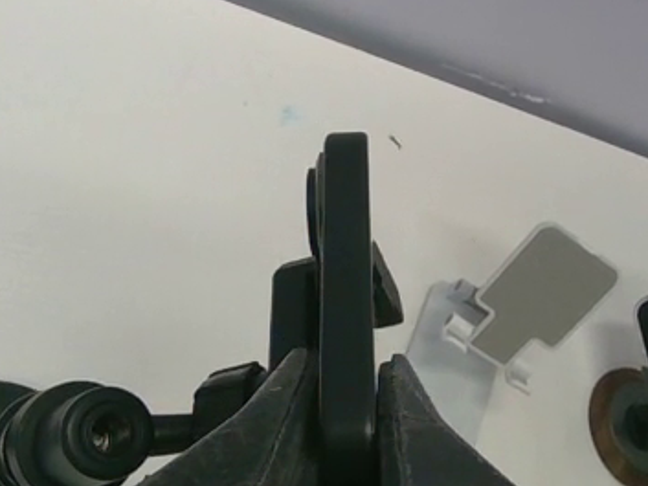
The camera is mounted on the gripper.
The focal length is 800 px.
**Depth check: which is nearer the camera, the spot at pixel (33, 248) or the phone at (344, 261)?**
the phone at (344, 261)

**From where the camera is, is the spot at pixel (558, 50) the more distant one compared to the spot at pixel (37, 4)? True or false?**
true

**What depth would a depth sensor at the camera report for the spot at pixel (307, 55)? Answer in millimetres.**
approx. 577mm

